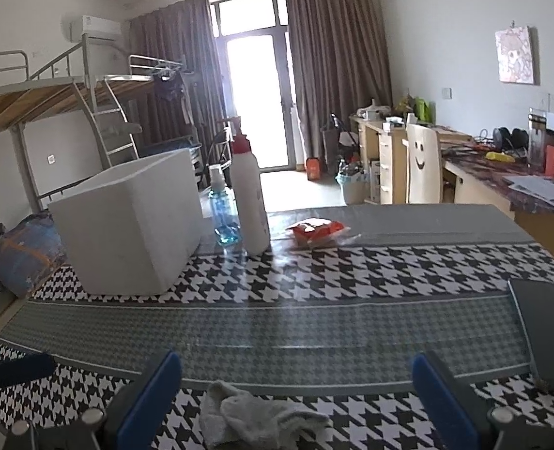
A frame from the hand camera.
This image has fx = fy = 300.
What is the distance between the camera and the orange snack packet? Give it in centimetres. Use a full sentence.
The orange snack packet has a depth from the camera of 42.4 cm.
Estimate depth: the spot at pixel [482, 237]. Give it in centimetres. Use a full sentence.
The distance between the camera and the spot at pixel [482, 237] comes out to 39.6 cm.
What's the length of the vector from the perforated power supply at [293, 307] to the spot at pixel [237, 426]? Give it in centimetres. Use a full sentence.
This photo doesn't show any perforated power supply.
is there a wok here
No
